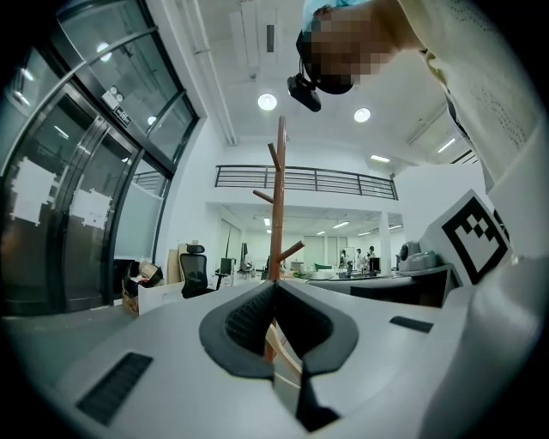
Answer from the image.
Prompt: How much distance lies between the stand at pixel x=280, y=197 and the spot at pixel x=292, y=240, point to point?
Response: 7.04 m

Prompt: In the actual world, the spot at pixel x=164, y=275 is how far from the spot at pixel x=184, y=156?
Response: 2.80 m

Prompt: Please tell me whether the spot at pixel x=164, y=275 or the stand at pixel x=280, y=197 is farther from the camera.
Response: The spot at pixel x=164, y=275

